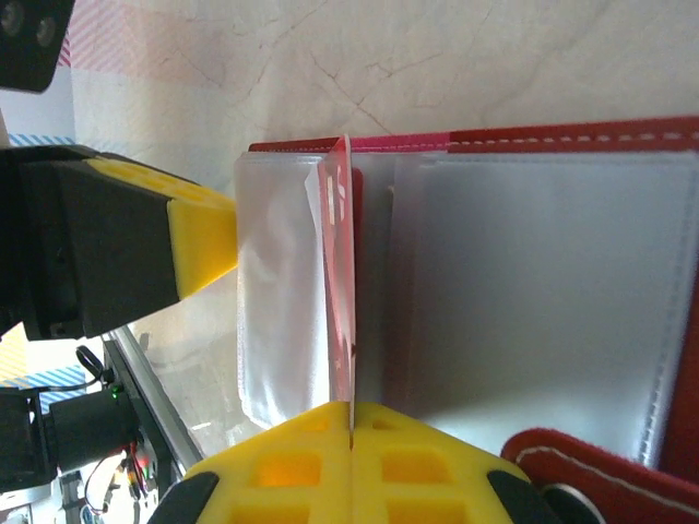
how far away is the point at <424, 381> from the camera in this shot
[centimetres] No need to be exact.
10 centimetres
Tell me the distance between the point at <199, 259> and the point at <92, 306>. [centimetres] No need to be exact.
4 centimetres
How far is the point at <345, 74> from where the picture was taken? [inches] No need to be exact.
5 inches
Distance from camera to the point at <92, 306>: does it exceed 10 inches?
no
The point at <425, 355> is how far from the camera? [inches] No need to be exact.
4 inches
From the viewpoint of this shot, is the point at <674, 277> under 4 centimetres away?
no
